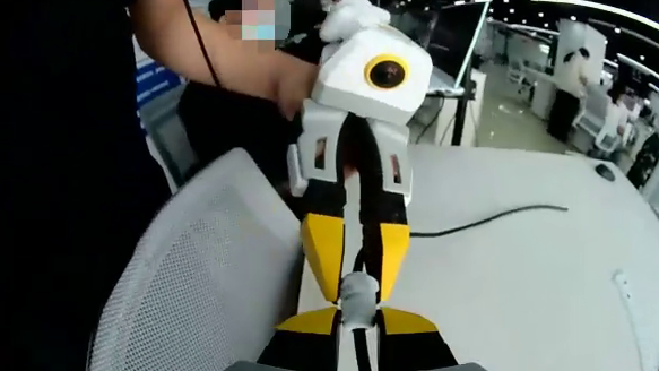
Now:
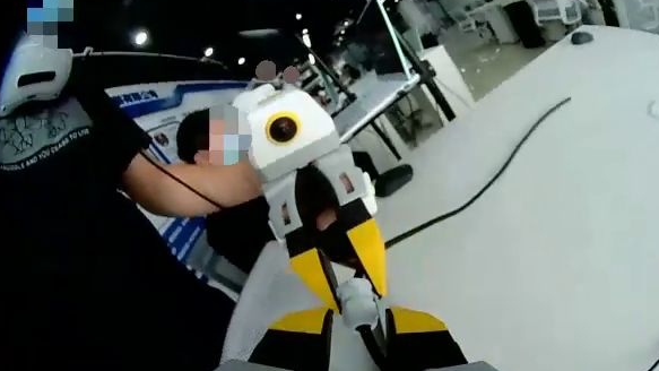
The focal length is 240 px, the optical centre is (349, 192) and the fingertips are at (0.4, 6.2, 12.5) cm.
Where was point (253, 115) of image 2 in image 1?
[368, 36]
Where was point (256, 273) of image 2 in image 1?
[210, 172]
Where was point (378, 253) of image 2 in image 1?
[397, 262]
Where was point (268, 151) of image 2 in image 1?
[353, 79]
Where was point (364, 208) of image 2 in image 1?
[403, 208]
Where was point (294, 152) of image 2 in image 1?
[369, 98]
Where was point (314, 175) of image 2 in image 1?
[365, 133]
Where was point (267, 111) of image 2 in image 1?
[386, 44]
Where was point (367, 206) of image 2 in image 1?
[405, 207]
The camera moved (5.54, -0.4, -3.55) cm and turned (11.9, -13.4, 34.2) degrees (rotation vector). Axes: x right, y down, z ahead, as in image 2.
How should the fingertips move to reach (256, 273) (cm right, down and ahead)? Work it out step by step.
Same point in image 1: (210, 172)
Lens distortion: too large to triangulate
Depth by eye: about 30.1 cm
Right of the camera: about -13.0 cm
Down from the camera: about 11.2 cm
Offset = (right, down, depth) - fingertips = (-13.0, 11.2, 30.1) - (0.4, 6.2, 12.5) = (-13.4, 5.0, 17.6) cm
Between the fingers? no
